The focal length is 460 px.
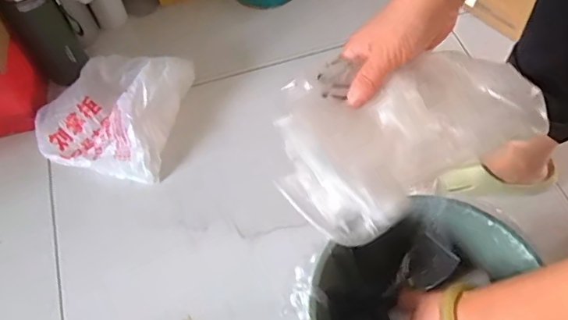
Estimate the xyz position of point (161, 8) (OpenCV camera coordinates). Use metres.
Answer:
(-0.261, -0.322, 0.980)

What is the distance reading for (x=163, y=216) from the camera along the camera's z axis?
2.452ft

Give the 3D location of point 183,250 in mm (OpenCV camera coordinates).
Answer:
(-157, 142, 721)

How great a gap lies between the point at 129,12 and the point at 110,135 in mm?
325

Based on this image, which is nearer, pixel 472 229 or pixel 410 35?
pixel 410 35

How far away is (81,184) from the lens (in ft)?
2.48

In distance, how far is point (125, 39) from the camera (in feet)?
3.06

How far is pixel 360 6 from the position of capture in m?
1.01

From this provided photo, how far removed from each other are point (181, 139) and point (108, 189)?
157 mm

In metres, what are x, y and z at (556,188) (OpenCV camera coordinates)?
(0.440, 0.046, 0.744)

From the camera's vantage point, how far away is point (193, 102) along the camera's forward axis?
86.8 centimetres

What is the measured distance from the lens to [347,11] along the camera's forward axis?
1.01 metres

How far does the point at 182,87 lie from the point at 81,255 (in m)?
0.34

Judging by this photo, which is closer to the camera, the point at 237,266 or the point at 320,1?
the point at 237,266

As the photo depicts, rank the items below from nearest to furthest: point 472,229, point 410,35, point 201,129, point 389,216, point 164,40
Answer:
point 389,216 → point 410,35 → point 472,229 → point 201,129 → point 164,40

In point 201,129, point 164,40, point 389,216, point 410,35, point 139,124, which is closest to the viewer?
point 389,216

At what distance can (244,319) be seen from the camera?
684mm

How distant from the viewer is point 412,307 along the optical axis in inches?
19.83

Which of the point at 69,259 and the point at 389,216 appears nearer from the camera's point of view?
the point at 389,216

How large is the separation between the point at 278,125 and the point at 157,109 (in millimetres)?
463

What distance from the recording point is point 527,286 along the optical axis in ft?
1.13

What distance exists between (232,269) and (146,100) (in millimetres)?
317

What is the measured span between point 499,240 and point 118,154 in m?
0.59
